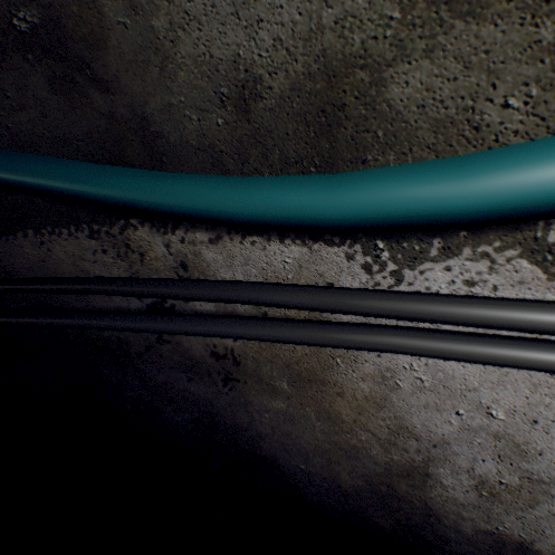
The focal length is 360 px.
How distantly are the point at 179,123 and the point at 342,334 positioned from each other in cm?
68

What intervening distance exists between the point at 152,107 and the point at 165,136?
8 centimetres

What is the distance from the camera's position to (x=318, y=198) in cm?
69

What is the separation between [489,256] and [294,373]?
73 cm

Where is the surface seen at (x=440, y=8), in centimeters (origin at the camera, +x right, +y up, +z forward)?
(27, 44, 56)

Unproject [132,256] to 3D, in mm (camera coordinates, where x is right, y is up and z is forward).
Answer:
(-511, 76, 1296)

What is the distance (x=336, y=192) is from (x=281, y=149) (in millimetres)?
231

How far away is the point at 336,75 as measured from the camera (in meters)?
0.69

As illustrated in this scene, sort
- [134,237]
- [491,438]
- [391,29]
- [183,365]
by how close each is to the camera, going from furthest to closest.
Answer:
[183,365], [134,237], [491,438], [391,29]

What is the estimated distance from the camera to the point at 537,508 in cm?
100

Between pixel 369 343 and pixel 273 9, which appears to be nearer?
pixel 273 9

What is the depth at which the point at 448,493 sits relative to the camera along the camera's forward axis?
1.14 meters

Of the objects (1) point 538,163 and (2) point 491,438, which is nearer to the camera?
(1) point 538,163

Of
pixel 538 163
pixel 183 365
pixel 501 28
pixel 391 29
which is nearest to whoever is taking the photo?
pixel 538 163

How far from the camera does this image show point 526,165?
0.50 meters

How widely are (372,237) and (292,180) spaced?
0.81 feet

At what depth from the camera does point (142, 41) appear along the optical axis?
852 millimetres

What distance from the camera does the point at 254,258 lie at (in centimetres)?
105

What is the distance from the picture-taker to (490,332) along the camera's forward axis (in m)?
0.81

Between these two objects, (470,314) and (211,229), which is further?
(211,229)

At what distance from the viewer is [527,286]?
723 millimetres

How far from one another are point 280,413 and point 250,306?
1.58ft

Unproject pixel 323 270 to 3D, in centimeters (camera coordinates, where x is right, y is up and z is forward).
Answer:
(12, 2, 95)
